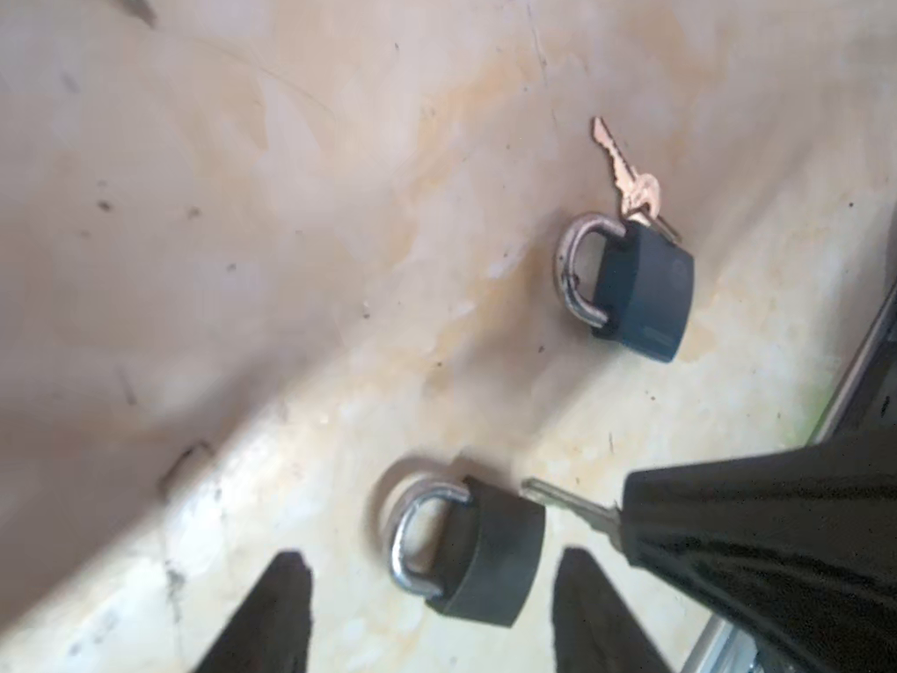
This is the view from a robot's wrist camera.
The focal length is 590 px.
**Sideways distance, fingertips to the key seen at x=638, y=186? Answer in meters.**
0.074 right

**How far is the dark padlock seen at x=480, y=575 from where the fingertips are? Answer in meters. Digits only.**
0.066

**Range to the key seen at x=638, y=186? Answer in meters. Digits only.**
0.206

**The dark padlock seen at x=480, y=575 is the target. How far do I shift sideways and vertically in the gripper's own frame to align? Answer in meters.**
0.014 right, 0.050 down

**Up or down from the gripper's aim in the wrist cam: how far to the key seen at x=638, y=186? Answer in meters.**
0.014 up

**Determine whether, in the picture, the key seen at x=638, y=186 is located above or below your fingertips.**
above

